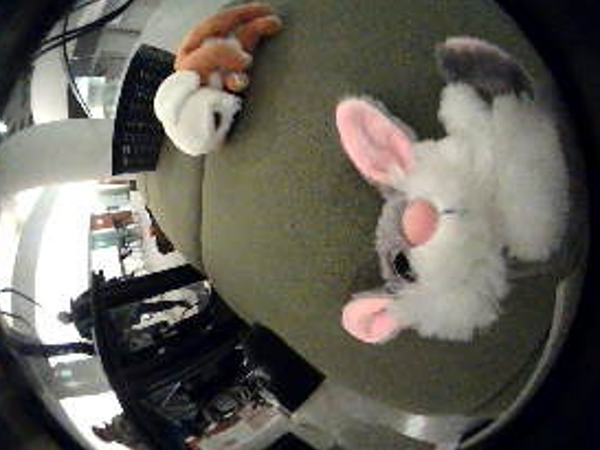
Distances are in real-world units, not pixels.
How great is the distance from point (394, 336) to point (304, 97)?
230 mm

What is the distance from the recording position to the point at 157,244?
1.05m

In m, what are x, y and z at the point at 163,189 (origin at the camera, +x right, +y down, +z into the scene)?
(-0.385, -0.099, 0.370)

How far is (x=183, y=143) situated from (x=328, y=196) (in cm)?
15.8

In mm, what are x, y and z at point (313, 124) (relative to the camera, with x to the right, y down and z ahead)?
(13, -86, 127)

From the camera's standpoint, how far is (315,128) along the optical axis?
127 millimetres

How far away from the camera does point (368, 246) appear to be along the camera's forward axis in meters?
0.12

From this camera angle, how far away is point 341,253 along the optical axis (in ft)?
0.45

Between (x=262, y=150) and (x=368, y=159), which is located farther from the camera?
(x=262, y=150)

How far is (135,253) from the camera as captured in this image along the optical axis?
12.869 ft

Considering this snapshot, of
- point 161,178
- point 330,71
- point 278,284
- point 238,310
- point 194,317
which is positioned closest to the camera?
point 330,71

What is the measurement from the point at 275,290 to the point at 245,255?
0.200 ft

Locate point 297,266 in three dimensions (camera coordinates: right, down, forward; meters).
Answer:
(-0.002, 0.042, 0.162)

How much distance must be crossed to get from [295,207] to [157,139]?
45.6cm

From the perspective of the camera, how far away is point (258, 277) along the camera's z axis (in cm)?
20.0

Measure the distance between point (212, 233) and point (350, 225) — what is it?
0.22 metres

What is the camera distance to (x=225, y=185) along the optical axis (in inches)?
8.03

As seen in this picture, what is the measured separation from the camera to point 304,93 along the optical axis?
12.4cm

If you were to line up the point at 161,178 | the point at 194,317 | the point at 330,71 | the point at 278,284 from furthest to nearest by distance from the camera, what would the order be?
1. the point at 194,317
2. the point at 161,178
3. the point at 278,284
4. the point at 330,71

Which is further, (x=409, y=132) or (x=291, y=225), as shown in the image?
(x=291, y=225)

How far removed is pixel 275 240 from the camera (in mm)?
171

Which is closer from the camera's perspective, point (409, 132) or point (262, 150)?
point (409, 132)

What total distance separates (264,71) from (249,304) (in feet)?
1.01
